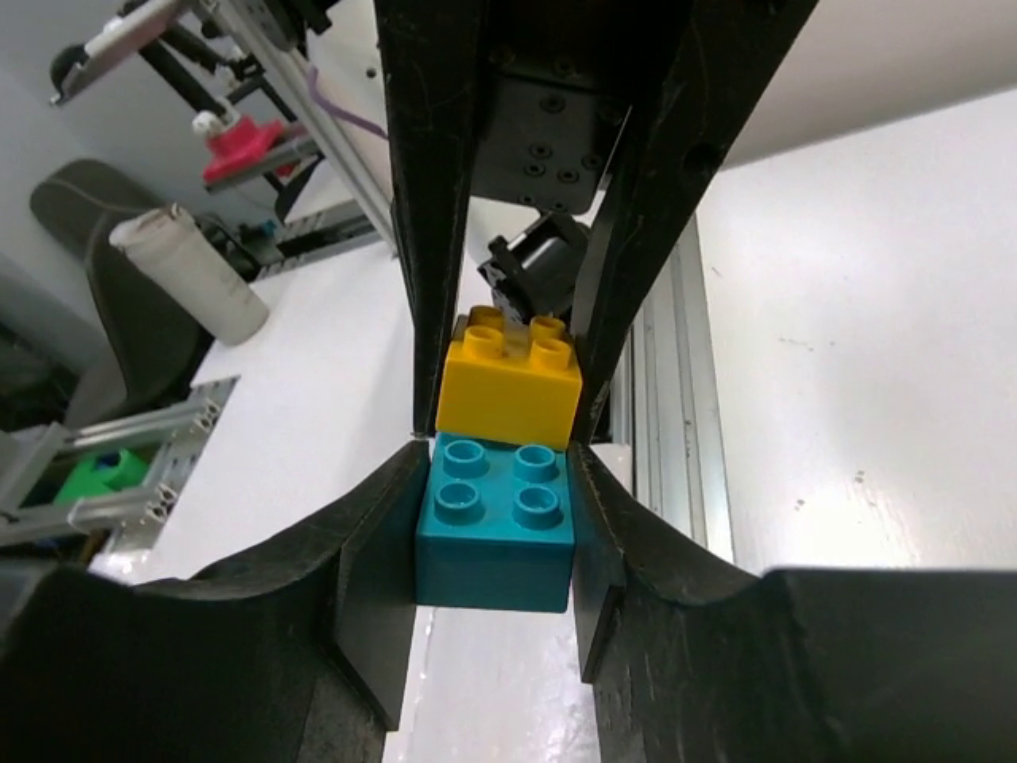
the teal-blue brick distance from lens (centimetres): 12.0
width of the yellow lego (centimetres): 3.1
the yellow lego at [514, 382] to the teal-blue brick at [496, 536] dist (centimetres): 3.7
